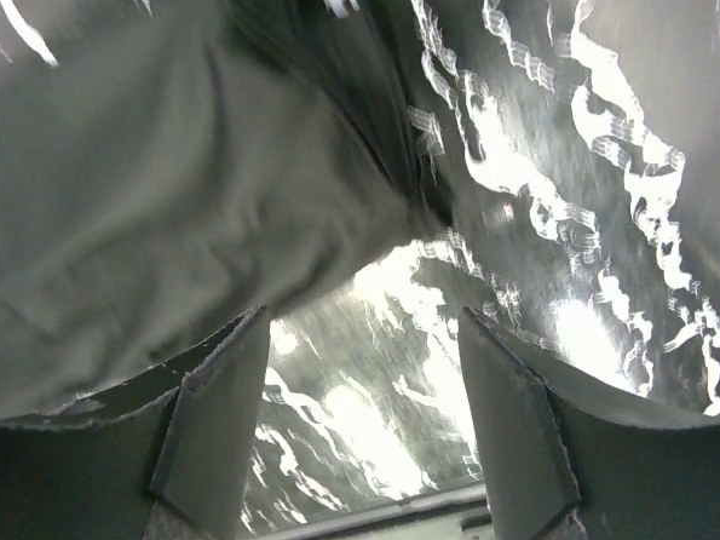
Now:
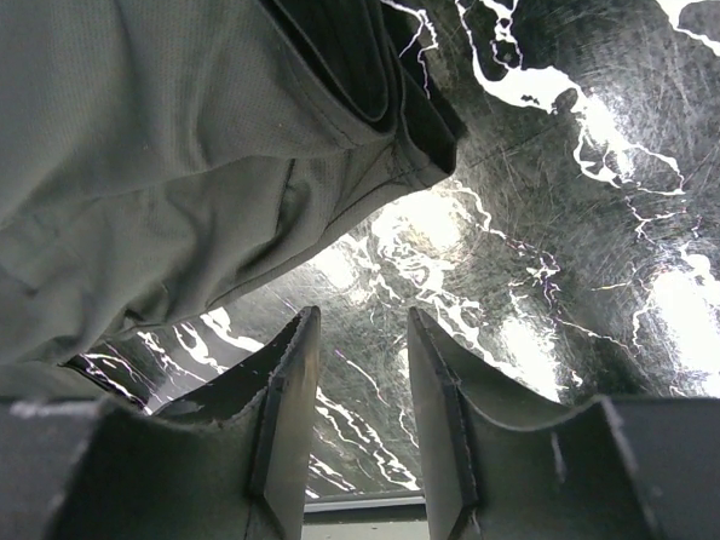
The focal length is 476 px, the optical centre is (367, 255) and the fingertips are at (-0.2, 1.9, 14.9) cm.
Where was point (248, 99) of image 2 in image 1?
[306, 174]
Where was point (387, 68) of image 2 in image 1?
[410, 156]
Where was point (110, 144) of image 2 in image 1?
[174, 207]
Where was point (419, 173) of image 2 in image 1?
[427, 227]
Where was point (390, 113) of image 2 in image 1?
[412, 185]
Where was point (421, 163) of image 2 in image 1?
[432, 221]
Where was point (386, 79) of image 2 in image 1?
[409, 163]
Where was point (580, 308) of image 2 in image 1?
[533, 320]
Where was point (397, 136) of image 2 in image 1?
[414, 200]
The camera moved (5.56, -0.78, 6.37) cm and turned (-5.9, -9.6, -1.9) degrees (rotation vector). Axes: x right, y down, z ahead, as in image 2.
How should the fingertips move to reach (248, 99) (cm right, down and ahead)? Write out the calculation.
Same point in image 1: (306, 174)
Lens distortion: small
Corrected for the turn = (306, 174) rotated by (5.9, 9.6, 1.9) degrees = (389, 122)
Disparity in x = 389 - 248 = 141 px
Pixels from centre = 389 - 367 = 22 px
Depth = (focal length × move right - pixels from centre × move ahead) / disparity = (476 × 5.56 - 22 × 6.37) / 141 = (2646.56 - 140.14) / 141 = 2506.42 / 141 = 17.8 cm
Right of the camera = (x - centre x) × depth / focal length = (248 - 367) × 17.8 / 476 = -4.5 cm
Down from the camera = (y - centre y) × depth / focal length = (99 - 255) × 17.8 / 476 = -5.8 cm
Offset = (right, down, depth) - fingertips = (-4.5, -5.8, 17.8) - (-0.2, 1.9, 14.9) = (-4.3, -7.7, 2.9) cm
Between the fingers? no
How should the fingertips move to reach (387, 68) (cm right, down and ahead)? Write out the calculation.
Same point in image 1: (410, 156)
Lens distortion: small
Corrected for the turn = (410, 156) rotated by (5.9, 9.6, 1.9) degrees = (499, 102)
Disparity in x = 499 - 387 = 112 px
Pixels from centre = 499 - 367 = 132 px
Depth = (focal length × move right - pixels from centre × move ahead) / disparity = (476 × 5.56 - 132 × 6.37) / 112 = (2646.56 - 840.84) / 112 = 1805.72 / 112 = 16.1 cm
Right of the camera = (x - centre x) × depth / focal length = (387 - 367) × 16.1 / 476 = 0.7 cm
Down from the camera = (y - centre y) × depth / focal length = (68 - 255) × 16.1 / 476 = -6.3 cm
Offset = (right, down, depth) - fingertips = (0.7, -6.3, 16.1) - (-0.2, 1.9, 14.9) = (0.9, -8.2, 1.2) cm
Between the fingers? no
